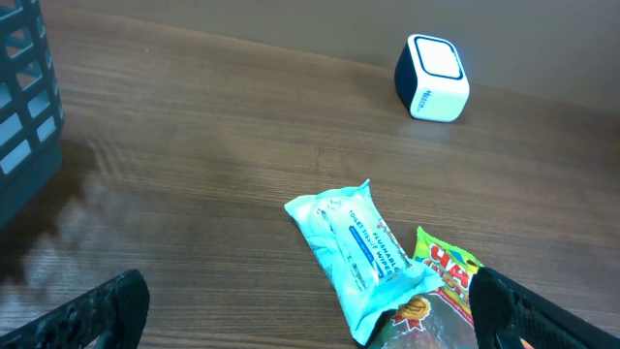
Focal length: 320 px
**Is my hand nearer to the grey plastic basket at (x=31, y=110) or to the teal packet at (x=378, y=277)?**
The teal packet.

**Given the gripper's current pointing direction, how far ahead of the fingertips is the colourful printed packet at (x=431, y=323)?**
78 mm.

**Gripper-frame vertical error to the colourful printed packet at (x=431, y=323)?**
115 mm down.

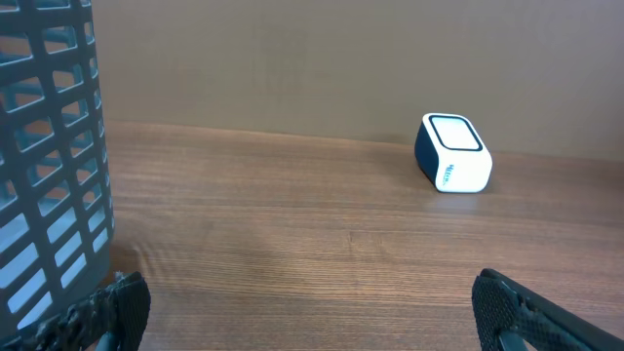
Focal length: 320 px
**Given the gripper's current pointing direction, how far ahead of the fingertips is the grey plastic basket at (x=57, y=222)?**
101 mm.

